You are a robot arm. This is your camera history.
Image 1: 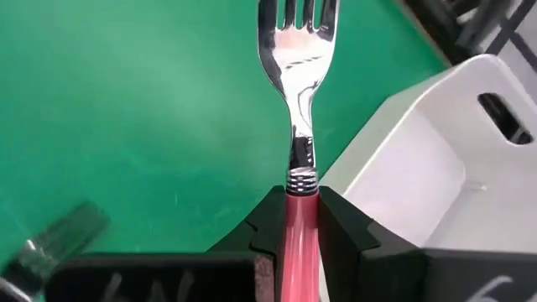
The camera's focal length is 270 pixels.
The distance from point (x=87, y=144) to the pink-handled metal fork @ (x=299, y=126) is 6 inches.
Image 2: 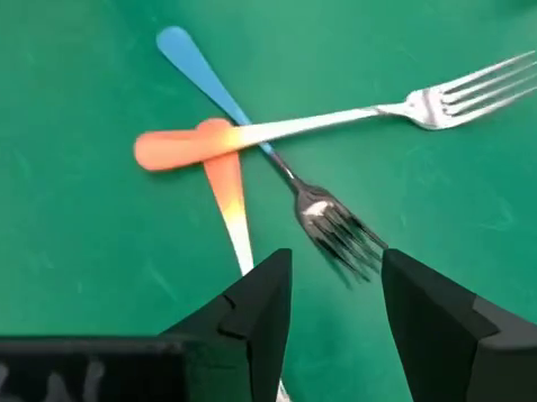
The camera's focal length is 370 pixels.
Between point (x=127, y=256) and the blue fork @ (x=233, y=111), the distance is 4 inches.
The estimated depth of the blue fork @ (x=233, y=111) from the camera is 8 inches.
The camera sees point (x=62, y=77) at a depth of 8 inches.
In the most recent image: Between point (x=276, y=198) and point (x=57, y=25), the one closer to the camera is point (x=276, y=198).
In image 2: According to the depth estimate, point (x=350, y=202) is 7 inches from the camera.
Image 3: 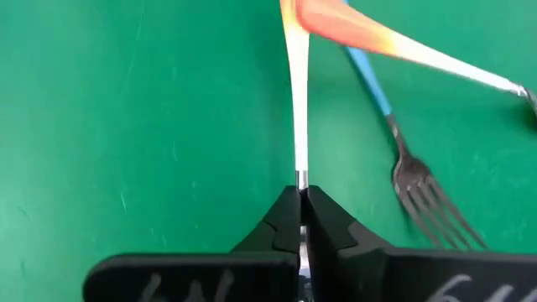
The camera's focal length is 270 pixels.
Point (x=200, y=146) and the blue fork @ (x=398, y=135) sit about 4 inches from each other.
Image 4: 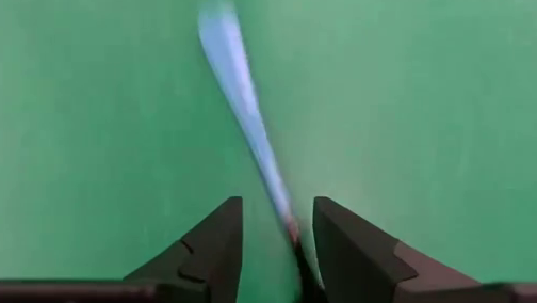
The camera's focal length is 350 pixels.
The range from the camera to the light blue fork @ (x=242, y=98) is 6 inches.
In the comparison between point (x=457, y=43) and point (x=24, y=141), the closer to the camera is point (x=24, y=141).
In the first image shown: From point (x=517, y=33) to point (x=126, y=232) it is 15 inches.
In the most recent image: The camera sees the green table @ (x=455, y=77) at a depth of 6 inches.
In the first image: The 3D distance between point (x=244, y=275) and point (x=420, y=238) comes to 10 inches.
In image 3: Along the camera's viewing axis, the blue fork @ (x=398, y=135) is 6 inches out.
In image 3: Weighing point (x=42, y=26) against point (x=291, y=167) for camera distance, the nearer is point (x=291, y=167).
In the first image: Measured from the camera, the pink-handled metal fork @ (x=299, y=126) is 4 inches away.
